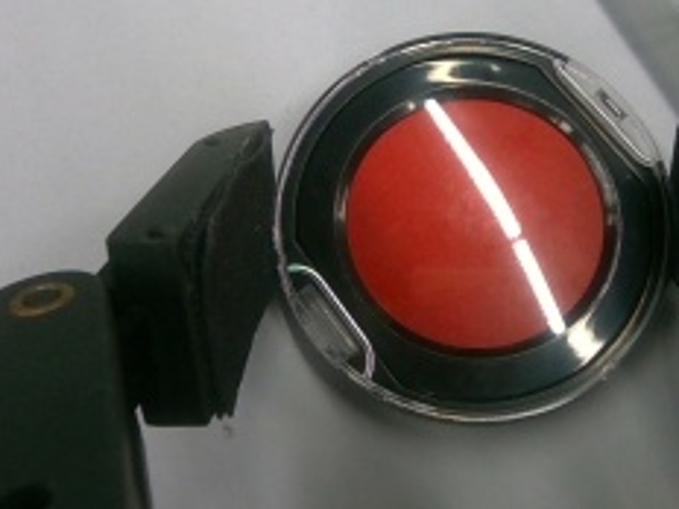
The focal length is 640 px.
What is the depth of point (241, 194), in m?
0.08
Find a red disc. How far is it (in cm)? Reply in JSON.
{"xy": [472, 203], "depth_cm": 9.3}
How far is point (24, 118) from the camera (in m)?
0.11
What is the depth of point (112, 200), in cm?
10.7
